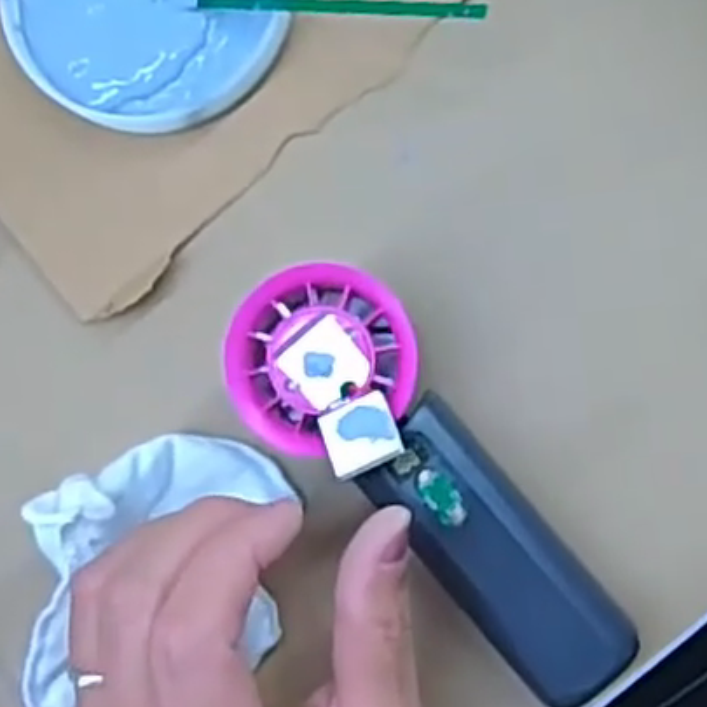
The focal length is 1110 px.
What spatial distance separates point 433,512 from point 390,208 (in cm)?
11.2

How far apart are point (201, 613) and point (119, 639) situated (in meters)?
0.024

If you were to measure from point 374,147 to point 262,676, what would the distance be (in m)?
0.182

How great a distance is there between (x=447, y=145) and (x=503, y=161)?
20 millimetres

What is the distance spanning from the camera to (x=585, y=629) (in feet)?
1.089

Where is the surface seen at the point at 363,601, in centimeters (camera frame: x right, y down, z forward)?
(0.3, 6.3, 28.3)

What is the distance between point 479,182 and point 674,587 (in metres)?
0.152

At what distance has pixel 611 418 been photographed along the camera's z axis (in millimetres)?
374

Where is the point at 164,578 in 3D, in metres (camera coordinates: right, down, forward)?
(-0.046, 0.055, 0.277)

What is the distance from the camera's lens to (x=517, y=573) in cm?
33.5

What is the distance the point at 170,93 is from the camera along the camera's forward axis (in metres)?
0.394

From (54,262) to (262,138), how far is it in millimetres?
85

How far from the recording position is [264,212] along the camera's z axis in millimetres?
390

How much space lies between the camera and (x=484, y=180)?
384 millimetres

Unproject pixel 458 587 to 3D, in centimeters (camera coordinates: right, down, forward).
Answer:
(3.3, 7.2, 33.9)

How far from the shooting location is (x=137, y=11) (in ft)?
1.306

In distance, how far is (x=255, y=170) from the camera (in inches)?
15.37

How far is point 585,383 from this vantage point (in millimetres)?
377
